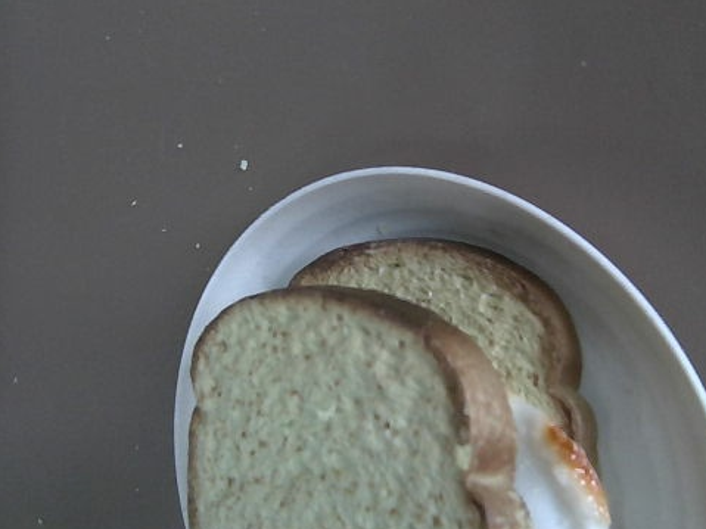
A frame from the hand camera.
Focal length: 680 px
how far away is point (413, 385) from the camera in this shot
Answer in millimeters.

about 150 millimeters

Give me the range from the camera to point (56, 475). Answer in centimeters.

about 36.4 centimeters

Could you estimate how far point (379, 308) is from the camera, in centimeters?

about 15.8 centimeters

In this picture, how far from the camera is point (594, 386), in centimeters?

about 18.0 centimeters

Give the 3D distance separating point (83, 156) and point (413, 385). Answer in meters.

about 0.241 meters

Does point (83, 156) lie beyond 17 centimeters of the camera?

yes

